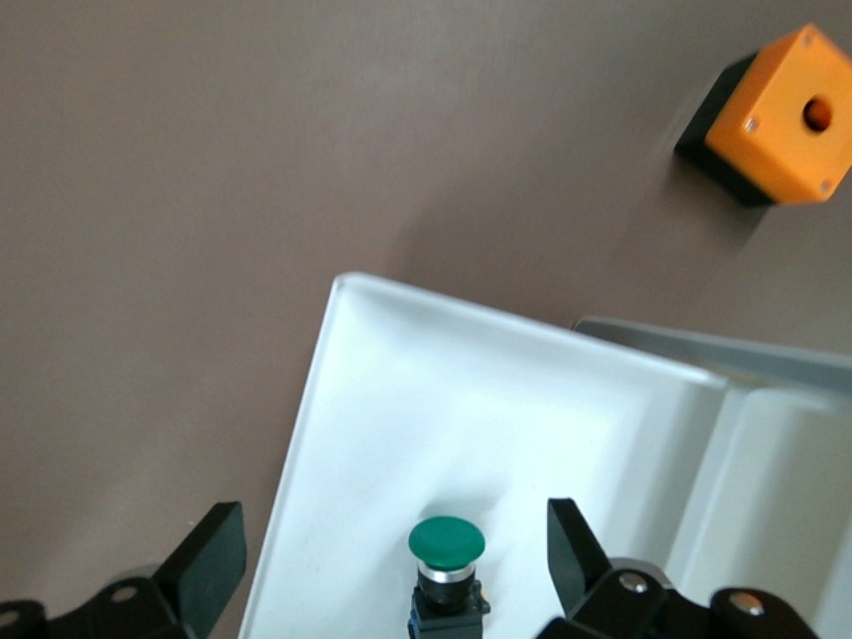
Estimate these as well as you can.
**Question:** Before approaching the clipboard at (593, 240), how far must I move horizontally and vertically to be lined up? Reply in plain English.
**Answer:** I can't answer that: there isn't a clipboard in the photo.

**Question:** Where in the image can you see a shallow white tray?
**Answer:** (426, 401)

